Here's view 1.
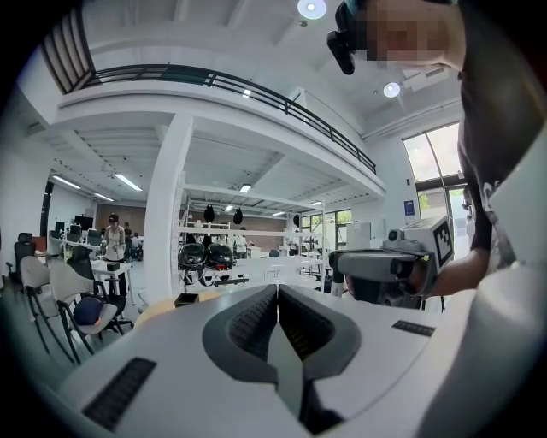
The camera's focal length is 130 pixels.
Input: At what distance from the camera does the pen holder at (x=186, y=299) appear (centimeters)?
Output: 46 cm
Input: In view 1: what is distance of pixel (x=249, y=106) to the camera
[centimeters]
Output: 129 cm
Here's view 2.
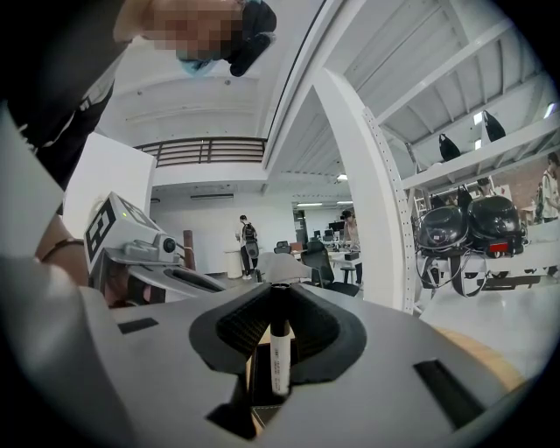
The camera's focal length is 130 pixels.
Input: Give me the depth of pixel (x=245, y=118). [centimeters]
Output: 476 cm
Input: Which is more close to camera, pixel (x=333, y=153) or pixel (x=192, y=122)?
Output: Pixel (x=333, y=153)
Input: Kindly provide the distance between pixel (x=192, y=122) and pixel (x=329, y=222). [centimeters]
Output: 754 cm
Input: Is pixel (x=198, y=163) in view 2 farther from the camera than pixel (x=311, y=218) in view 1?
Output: No
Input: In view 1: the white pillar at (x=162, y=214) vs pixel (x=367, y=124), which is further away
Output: Pixel (x=367, y=124)
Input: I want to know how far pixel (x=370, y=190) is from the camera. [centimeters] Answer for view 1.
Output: 303 cm
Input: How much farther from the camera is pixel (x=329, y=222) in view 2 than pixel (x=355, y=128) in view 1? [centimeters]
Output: 207 cm
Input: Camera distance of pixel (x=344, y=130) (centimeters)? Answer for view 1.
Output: 333 cm
